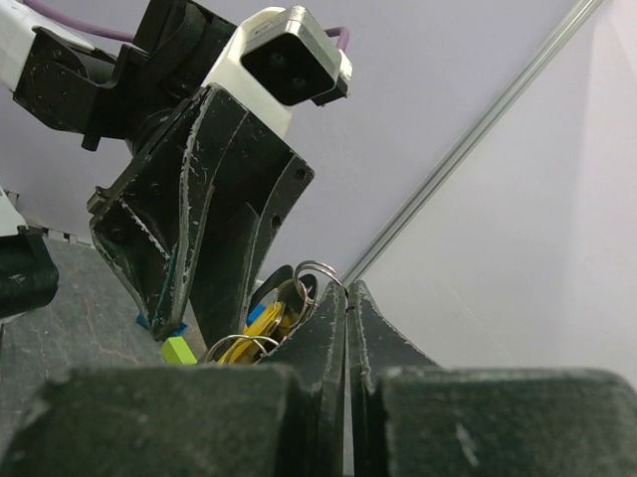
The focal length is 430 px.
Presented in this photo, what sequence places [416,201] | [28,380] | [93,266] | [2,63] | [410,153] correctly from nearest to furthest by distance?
[2,63]
[28,380]
[93,266]
[410,153]
[416,201]

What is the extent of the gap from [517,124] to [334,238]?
485 millimetres

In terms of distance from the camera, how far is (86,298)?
24.09 inches

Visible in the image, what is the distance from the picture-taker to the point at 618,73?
0.793 meters

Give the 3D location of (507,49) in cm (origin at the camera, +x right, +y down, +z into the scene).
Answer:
(40.0, -40.2, 87.8)

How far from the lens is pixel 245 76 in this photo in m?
0.243

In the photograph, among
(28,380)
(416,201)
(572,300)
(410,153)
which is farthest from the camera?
(416,201)

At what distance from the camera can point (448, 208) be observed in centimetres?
98.2

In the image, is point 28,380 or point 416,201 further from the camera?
point 416,201

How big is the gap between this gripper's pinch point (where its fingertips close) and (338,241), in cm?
88.6

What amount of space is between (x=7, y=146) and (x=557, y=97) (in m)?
0.989

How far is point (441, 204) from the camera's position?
3.283 feet

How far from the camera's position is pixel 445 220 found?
0.980m

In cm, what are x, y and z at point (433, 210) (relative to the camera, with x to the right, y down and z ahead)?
(27.7, -6.8, 101.1)

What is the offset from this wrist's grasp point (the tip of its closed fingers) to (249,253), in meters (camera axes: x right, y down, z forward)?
(-0.045, -0.009, 0.075)

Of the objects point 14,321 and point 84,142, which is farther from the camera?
point 14,321

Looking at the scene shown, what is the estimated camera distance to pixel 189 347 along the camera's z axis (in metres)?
0.652

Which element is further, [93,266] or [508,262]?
[508,262]

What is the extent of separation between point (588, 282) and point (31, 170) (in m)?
0.932

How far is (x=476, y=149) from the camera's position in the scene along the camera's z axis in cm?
97.5

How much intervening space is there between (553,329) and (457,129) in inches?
18.88

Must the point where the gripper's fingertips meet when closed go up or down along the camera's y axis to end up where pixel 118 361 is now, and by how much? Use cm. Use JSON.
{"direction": "down", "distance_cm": 13.7}

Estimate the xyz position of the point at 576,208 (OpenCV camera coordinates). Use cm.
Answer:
(49.3, -5.8, 78.0)

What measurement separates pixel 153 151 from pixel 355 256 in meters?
0.893

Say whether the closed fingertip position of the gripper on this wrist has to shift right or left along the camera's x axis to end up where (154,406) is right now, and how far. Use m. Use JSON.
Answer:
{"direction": "left", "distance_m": 0.022}

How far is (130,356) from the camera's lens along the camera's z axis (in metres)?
0.578

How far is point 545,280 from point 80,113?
0.784m
